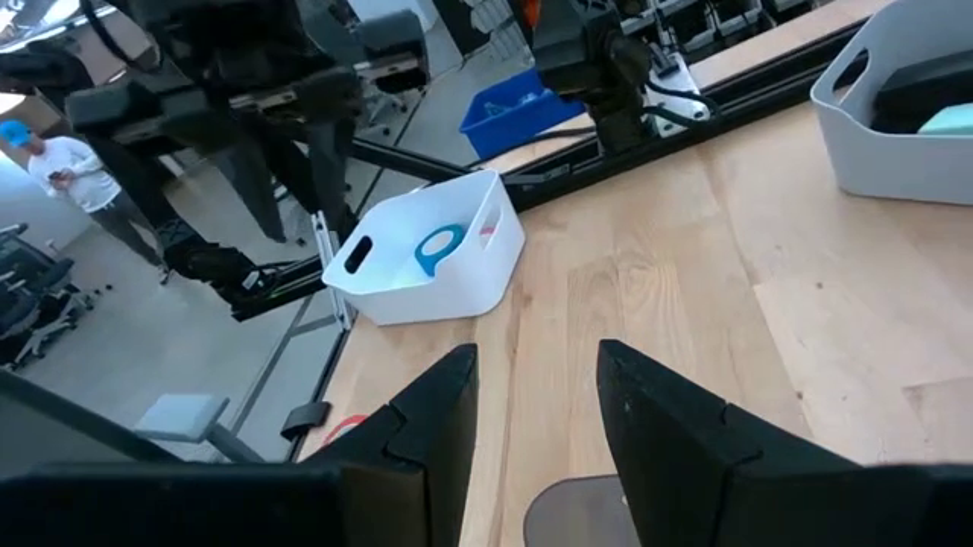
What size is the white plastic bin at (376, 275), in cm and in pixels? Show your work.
True size ≈ 21.2 cm
Edges: (333, 287), (522, 229)
Apparent size = √((522 − 333)² + (287 − 229)²) = 198 px
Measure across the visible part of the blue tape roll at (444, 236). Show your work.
True size ≈ 5.9 cm
Edges: (422, 265), (454, 225)
Apparent size = √((454 − 422)² + (265 − 225)²) = 51 px
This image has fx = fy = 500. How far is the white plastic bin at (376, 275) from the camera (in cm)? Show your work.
Distance = focal length × true size / apparent size = 500 × 21.2 / 198 = 53.5 cm
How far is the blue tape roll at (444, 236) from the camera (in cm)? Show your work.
Distance = focal length × true size / apparent size = 500 × 5.9 / 51 = 57.8 cm
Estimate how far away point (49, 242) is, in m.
3.967
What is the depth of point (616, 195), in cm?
51.0
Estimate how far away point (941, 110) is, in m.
0.334
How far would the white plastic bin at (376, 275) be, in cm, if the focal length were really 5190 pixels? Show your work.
Distance = focal length × true size / apparent size = 5190 × 21.2 / 198 = 555.7 cm
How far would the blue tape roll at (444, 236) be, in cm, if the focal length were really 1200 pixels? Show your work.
Distance = focal length × true size / apparent size = 1200 × 5.9 / 51 = 138.8 cm
